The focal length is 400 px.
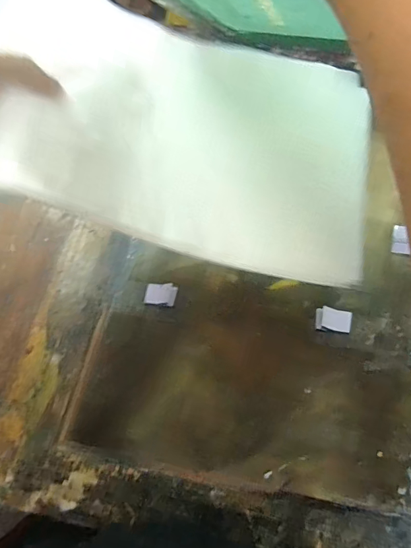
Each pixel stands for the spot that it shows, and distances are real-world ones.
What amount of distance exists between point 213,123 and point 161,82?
0.221 feet

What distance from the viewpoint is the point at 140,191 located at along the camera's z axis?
407 mm

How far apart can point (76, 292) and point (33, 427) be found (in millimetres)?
173

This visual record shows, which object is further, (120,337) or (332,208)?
(120,337)

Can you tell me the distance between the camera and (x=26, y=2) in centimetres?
40.5

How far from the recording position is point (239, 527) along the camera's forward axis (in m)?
0.430

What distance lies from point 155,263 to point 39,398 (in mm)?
225

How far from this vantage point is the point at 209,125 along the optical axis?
1.517ft

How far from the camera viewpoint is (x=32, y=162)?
13.76 inches

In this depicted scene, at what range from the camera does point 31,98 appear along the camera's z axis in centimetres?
37.0

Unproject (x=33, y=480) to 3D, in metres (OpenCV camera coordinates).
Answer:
(-0.195, 0.240, 0.487)

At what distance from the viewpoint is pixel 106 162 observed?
0.393 m

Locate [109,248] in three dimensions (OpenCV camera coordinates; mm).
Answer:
(-128, -34, 583)

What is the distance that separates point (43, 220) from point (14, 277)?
0.089m

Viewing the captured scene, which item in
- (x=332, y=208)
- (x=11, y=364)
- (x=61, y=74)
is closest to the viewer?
(x=61, y=74)

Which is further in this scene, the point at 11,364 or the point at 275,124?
the point at 11,364

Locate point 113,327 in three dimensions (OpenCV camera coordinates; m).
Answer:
(-0.118, 0.071, 0.552)

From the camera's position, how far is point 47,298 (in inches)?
22.61

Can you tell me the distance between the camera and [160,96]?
0.447 m

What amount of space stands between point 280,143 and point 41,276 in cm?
36.5

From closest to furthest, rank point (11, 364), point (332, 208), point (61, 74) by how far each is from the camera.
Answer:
point (61, 74) → point (332, 208) → point (11, 364)

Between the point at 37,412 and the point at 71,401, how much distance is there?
0.146ft

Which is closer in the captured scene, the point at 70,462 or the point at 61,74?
the point at 61,74
